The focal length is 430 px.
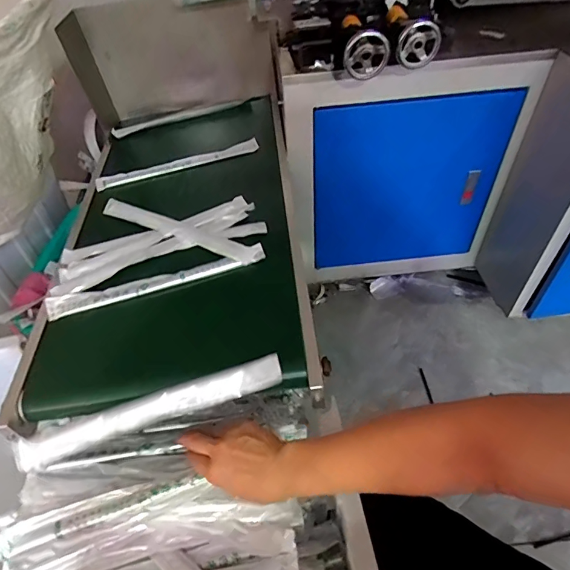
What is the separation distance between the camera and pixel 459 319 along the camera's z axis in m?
1.049

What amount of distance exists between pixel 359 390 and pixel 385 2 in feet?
2.434

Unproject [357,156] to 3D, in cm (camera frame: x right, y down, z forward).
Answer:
(13.9, -24.6, 81.4)

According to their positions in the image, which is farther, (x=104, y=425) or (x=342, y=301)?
(x=342, y=301)

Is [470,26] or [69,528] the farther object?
[470,26]

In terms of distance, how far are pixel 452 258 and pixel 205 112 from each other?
25.00 inches

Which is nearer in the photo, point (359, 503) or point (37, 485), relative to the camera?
point (359, 503)

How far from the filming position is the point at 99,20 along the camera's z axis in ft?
2.460

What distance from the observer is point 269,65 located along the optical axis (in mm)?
842

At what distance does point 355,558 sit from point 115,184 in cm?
65.0

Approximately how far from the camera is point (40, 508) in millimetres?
454

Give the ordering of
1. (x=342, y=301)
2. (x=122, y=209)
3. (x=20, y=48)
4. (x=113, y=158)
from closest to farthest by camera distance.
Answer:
(x=20, y=48) < (x=122, y=209) < (x=113, y=158) < (x=342, y=301)

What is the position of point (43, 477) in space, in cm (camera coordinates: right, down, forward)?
(-26.3, 21.0, 46.5)

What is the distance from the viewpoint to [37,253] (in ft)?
2.871

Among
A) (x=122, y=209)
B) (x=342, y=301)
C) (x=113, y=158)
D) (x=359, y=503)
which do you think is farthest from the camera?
(x=342, y=301)

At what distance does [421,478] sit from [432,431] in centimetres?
4.3

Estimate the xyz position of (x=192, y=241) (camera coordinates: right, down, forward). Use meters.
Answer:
(-0.129, -0.061, 0.596)

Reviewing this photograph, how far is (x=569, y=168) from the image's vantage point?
0.722 m

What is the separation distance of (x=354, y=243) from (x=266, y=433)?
2.049 feet

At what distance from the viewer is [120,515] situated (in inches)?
16.90

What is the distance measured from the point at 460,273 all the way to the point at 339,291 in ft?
1.069

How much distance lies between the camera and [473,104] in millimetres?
679

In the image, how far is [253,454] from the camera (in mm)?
417
